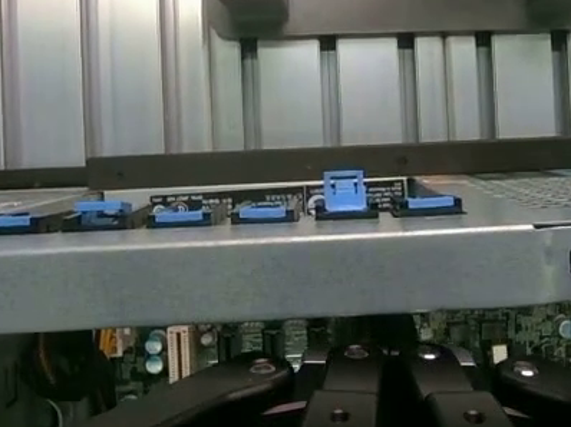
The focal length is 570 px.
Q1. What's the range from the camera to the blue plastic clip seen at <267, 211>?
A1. 13.8 centimeters.

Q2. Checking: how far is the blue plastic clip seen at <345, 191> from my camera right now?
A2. 15.1 centimeters.

